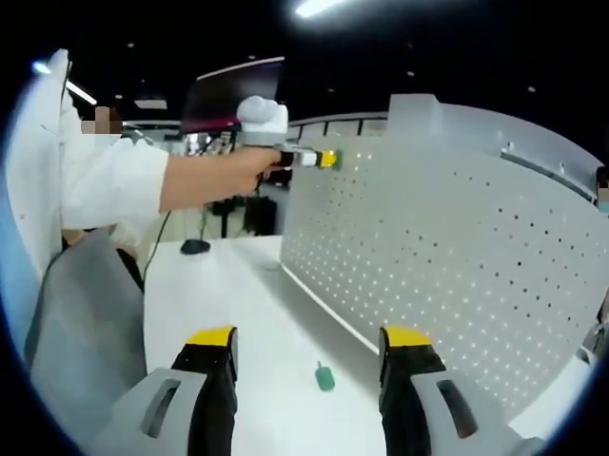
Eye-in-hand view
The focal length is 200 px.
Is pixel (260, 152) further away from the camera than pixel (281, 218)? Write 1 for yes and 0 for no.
0
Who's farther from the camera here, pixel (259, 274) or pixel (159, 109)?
Pixel (159, 109)
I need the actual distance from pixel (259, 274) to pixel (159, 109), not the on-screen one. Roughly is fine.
5857 mm
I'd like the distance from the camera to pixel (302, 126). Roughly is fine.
4671 mm
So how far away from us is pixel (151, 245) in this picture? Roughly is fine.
516 mm
